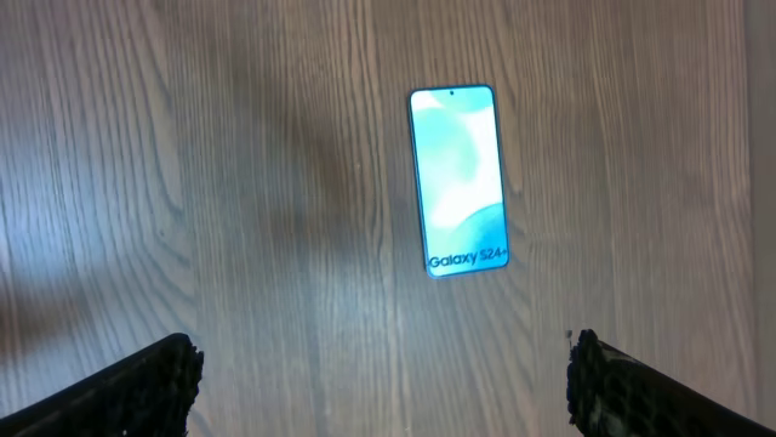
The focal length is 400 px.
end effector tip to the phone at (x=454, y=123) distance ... 0.267 meters.
